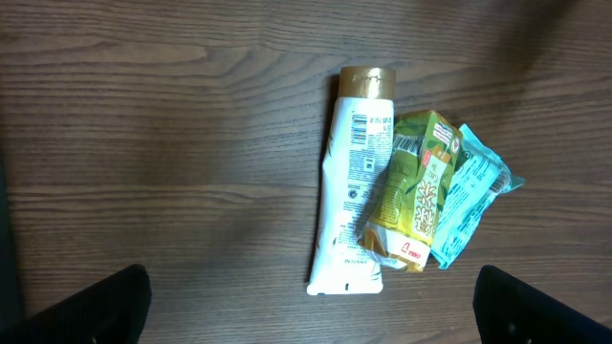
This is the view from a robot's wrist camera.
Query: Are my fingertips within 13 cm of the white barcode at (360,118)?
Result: No
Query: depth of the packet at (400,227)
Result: ~24.2 cm
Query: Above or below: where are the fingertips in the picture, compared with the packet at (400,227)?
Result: Below
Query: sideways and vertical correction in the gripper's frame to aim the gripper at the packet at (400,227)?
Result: 7.3 cm to the right, 7.3 cm down
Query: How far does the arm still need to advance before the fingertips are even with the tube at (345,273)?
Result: ~14.6 cm
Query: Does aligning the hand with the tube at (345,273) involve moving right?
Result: Yes
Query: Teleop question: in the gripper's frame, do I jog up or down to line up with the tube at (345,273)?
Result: Down
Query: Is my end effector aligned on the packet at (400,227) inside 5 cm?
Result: No
